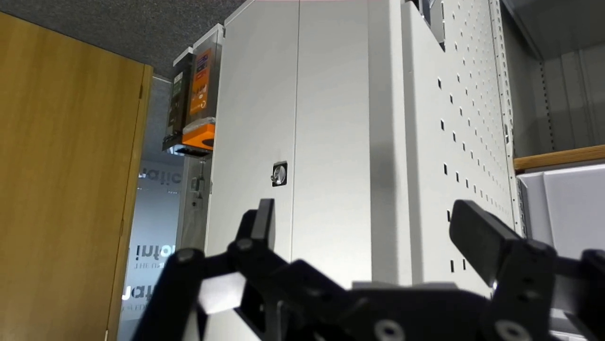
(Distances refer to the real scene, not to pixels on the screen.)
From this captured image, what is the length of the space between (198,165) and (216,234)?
1006mm

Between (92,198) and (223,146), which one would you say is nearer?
(223,146)

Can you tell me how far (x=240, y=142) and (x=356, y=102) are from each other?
0.669 m

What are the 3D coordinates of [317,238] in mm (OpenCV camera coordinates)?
(64, 223, 1059)

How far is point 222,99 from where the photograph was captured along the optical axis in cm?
172.6

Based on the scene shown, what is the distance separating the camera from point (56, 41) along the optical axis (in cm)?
200.8

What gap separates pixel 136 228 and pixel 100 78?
1049mm

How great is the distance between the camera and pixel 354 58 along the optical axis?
1.074m

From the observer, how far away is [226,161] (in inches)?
62.11

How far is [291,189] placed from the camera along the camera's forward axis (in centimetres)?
119.2

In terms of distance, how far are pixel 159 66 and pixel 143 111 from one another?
35.7 cm

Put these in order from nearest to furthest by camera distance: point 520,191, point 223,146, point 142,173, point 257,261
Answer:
point 257,261, point 520,191, point 223,146, point 142,173

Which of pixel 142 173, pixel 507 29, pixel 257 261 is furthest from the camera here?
pixel 142 173

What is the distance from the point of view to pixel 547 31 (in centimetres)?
105.1

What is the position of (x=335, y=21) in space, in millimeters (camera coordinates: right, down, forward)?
(138, -538, 1173)

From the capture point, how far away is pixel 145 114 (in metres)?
2.329

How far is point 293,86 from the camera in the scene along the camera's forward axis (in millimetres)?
1287

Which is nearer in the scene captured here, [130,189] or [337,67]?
[337,67]

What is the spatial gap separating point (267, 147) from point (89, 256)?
1.494m

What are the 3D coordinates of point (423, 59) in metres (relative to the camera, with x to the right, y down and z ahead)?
(0.097, -0.085, 0.249)

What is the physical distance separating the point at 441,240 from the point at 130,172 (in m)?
2.345

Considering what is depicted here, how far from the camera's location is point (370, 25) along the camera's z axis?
0.698 ft

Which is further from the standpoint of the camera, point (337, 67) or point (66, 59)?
point (66, 59)
